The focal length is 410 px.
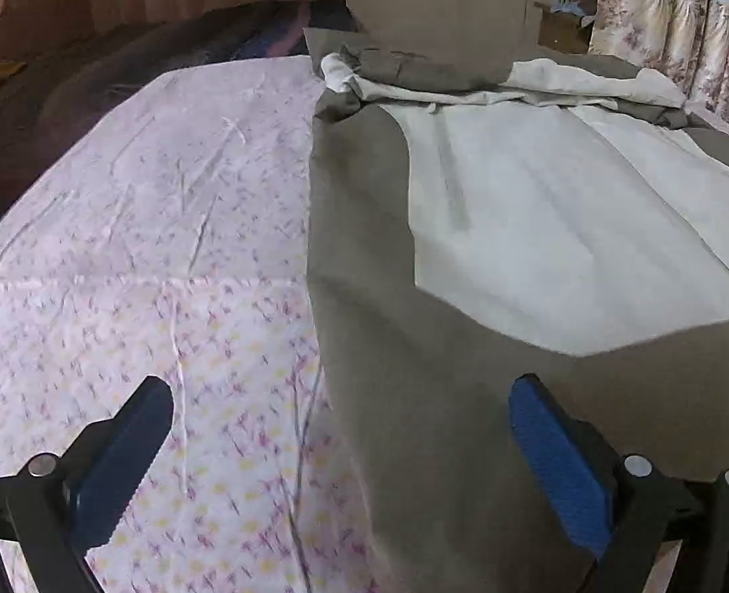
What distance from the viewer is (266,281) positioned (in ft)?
0.697

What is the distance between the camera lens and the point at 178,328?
18.8 centimetres

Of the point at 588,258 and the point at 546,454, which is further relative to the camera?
the point at 588,258

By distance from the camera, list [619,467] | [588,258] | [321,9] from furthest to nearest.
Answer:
1. [321,9]
2. [588,258]
3. [619,467]

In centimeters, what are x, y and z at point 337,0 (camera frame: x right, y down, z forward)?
(-16.0, -209.2, 237.5)

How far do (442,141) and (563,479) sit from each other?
0.300 metres

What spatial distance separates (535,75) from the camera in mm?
350

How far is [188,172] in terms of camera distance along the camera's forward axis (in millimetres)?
295

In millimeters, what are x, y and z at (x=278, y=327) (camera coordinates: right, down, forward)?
(-40, 15, 191)

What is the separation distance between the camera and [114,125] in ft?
1.260

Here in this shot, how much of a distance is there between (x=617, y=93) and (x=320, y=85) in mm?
354

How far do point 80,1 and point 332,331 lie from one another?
12.842 ft

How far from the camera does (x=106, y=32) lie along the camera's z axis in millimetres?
2325

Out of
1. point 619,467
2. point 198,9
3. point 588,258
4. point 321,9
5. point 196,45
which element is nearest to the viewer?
point 619,467

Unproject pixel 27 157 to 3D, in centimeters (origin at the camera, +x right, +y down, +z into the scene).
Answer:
(-146.0, -57.7, 126.7)

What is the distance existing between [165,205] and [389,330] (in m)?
0.197

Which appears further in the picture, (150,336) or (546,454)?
(150,336)

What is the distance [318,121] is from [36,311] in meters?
0.255

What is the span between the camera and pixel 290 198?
268mm

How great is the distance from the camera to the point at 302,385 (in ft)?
0.559

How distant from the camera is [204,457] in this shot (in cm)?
14.5

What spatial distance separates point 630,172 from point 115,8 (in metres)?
3.835

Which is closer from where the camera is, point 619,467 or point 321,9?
point 619,467
